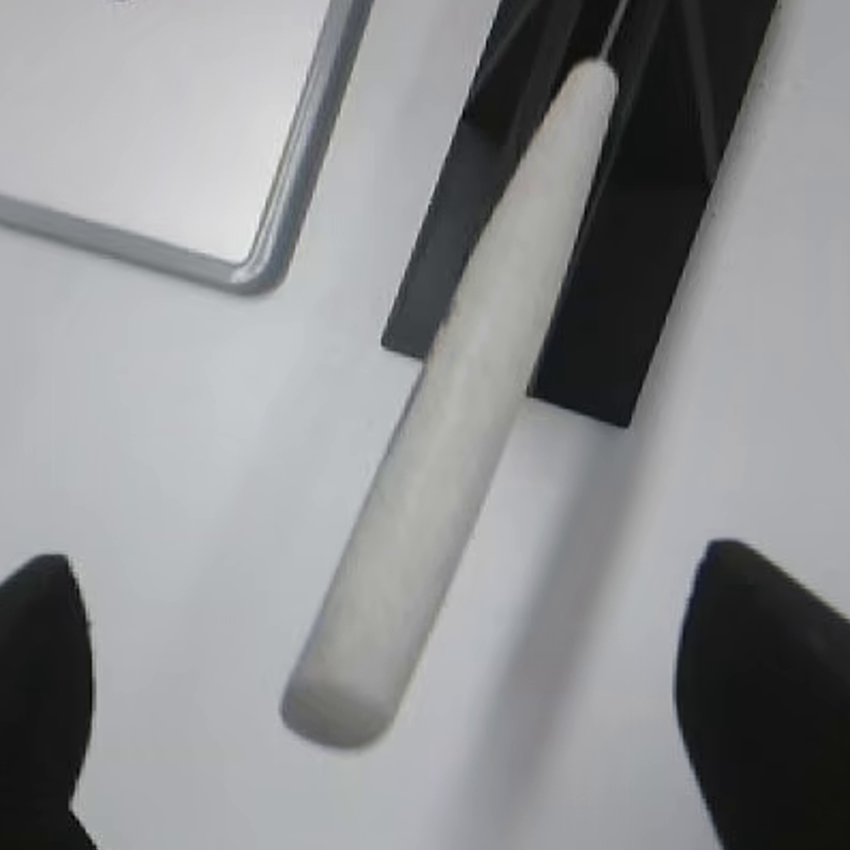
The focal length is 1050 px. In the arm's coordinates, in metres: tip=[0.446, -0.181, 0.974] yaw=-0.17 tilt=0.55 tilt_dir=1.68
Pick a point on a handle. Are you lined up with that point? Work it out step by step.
Handle: pixel (429, 491)
Going straight down, the gripper lands at: (433, 599)
Offset right in the picture ≈ -0.001 m
Offset up in the picture ≈ 0.017 m
Picture right, in the arm's axes = (cos(yaw), sin(yaw)) = (cos(-0.17), sin(-0.17)) = (0.986, -0.169)
Picture up, in the arm's axes = (-sin(yaw), cos(yaw)) = (0.169, 0.986)
Move = offset right × picture right + offset up × picture up = -0.001 × (0.986, -0.169) + 0.017 × (0.169, 0.986) = (0.002, 0.017) m
New position = tip + move = (0.446, -0.181) + (0.002, 0.017) = (0.448, -0.164) m
Length of the move = √(0.002² + 0.017²) = 0.017 m
Lined up (within 0.02 m)? 0.017 < 0.02, so yes
